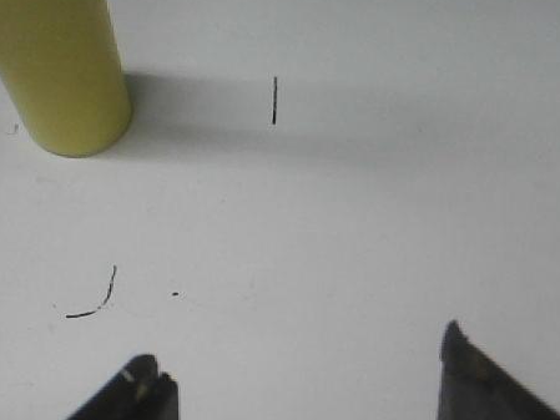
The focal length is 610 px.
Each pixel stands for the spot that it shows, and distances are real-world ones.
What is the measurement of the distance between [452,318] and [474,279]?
2.9cm

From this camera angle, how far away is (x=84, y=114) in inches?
13.37

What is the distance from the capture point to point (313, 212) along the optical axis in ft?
1.21

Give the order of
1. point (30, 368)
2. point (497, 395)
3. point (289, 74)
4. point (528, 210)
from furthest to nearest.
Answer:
point (289, 74) > point (528, 210) > point (30, 368) > point (497, 395)

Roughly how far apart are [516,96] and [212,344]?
0.874 ft

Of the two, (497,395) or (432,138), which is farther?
(432,138)

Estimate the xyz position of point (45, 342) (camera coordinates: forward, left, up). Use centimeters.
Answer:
(32.0, 12.1, -6.8)

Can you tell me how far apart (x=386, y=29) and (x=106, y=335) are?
282 millimetres

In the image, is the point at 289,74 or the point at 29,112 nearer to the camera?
the point at 29,112

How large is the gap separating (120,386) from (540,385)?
292 mm

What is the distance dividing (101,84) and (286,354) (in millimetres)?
174

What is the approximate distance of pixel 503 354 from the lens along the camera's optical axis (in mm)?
334

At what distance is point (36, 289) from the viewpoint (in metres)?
0.33

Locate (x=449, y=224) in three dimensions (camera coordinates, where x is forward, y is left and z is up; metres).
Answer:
(0.371, -0.103, -0.009)

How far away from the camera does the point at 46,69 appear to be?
30.3 cm

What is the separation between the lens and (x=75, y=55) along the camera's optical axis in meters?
0.30

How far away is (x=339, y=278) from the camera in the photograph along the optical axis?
1.144 feet

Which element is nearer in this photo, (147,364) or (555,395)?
(147,364)

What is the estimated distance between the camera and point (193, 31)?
425 mm

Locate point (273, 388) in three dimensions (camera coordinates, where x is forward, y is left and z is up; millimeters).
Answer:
(317, 3, -93)

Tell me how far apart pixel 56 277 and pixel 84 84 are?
10.4cm

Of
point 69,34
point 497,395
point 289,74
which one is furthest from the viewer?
point 289,74

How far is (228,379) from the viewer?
318 millimetres
